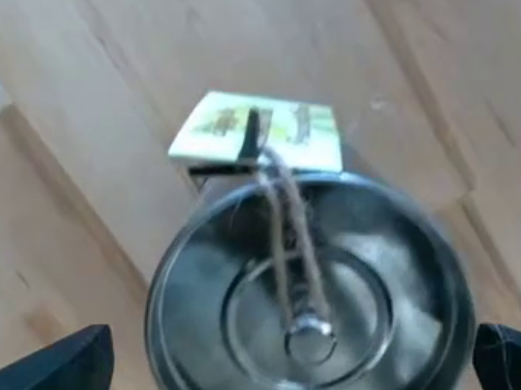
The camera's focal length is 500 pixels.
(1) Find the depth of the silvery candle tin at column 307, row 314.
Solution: about 10.9 cm
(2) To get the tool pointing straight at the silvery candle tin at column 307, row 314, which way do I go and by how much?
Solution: right by 0.1 cm, up by 0.5 cm
